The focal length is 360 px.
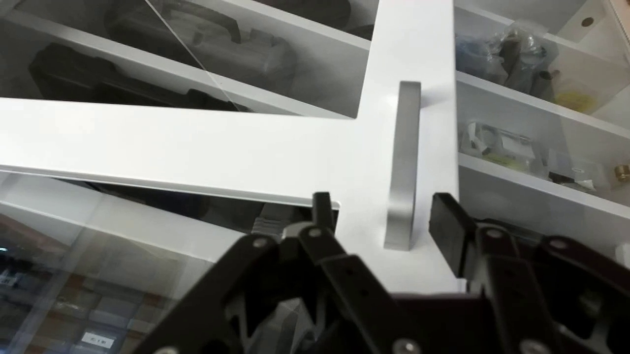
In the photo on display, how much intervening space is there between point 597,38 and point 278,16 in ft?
2.987

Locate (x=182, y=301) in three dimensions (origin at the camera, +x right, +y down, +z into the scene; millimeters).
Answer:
(-34, 31, 90)

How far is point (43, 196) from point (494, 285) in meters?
0.419

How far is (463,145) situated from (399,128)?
0.627 metres

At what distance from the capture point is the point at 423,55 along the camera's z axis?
0.867 ft

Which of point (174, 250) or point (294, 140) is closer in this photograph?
point (294, 140)

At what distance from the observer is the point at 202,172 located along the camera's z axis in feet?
0.715

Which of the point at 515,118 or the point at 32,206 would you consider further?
the point at 515,118

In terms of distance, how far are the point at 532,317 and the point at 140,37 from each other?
70.5 centimetres

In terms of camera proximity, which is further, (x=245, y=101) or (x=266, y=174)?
(x=245, y=101)

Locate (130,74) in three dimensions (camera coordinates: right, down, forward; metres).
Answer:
(-0.280, -0.155, 0.542)

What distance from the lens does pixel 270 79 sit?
2.119 feet

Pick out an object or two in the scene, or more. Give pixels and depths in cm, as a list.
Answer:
- bar handle [406,164]: 18.0 cm
- file cabinet door [206,148]: 22.9 cm

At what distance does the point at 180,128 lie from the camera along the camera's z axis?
0.790ft

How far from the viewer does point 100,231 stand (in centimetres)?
36.3

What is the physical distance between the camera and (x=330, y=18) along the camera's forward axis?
81.1 centimetres

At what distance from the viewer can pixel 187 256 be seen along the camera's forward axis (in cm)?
37.0

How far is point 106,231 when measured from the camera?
36.0 centimetres
